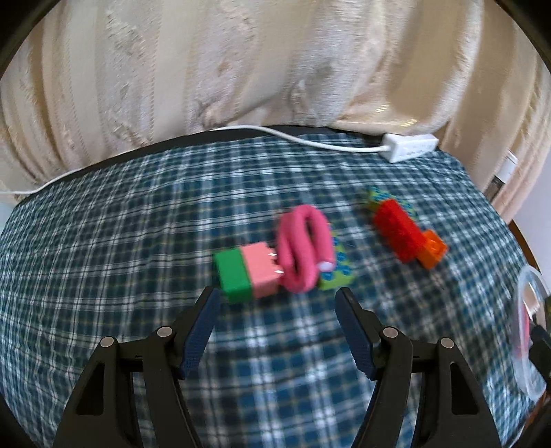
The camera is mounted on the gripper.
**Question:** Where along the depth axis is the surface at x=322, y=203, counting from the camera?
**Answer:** Roughly 0.236 metres

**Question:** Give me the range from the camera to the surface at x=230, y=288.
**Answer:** Roughly 0.139 metres

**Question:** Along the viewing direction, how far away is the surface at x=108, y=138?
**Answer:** Roughly 0.273 metres

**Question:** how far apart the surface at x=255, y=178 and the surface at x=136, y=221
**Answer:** Roughly 0.156 metres

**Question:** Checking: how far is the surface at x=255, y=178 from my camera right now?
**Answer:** Roughly 0.259 metres

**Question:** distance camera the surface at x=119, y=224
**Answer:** Roughly 0.206 metres

